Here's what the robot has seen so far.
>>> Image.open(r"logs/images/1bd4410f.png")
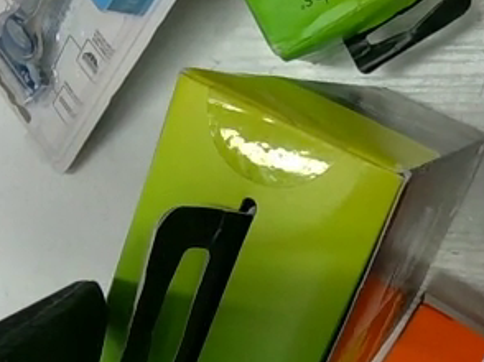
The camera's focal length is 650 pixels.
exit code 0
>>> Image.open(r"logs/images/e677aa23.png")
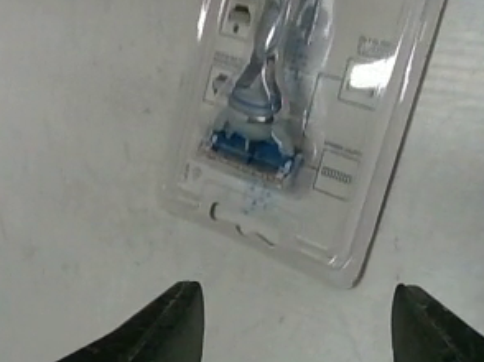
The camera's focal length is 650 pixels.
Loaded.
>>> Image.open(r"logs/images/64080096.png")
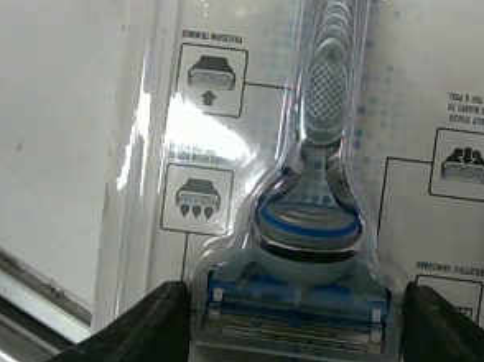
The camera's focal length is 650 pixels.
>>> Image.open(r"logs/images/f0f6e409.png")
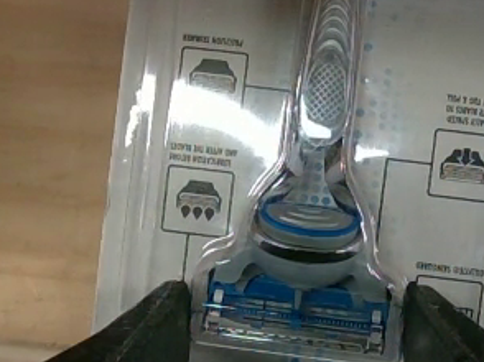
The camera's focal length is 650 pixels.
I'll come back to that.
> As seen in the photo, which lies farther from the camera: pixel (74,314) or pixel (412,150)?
pixel (74,314)
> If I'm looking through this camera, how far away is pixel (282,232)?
about 14 cm
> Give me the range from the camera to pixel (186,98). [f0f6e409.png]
about 15 cm
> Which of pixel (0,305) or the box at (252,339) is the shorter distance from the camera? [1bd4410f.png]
the box at (252,339)
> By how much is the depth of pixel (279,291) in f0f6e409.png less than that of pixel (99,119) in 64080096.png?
11 cm
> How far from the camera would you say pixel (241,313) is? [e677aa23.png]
about 27 cm
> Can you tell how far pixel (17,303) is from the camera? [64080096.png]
about 27 cm
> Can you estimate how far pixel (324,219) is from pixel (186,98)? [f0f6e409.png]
about 4 cm
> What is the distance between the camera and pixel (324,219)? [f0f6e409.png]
about 14 cm
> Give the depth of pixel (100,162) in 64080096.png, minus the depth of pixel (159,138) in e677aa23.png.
-4 cm
